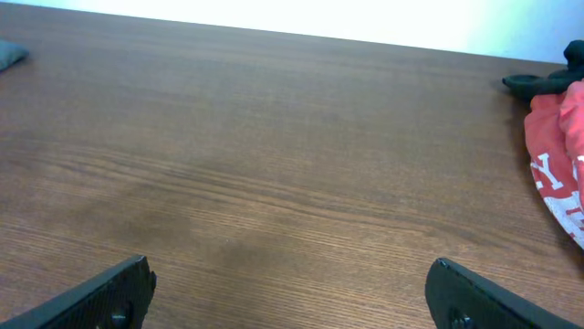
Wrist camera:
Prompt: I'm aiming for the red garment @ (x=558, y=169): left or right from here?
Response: right

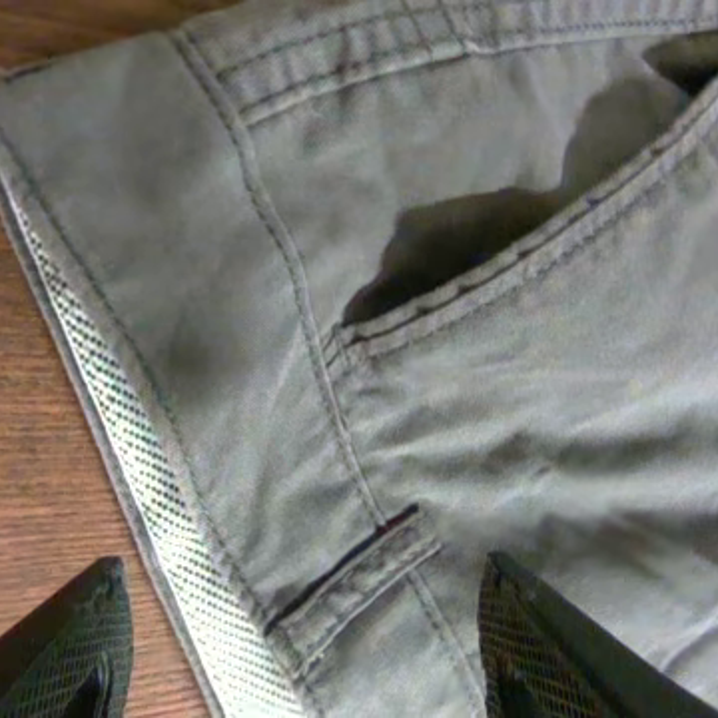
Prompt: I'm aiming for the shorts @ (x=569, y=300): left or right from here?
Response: right

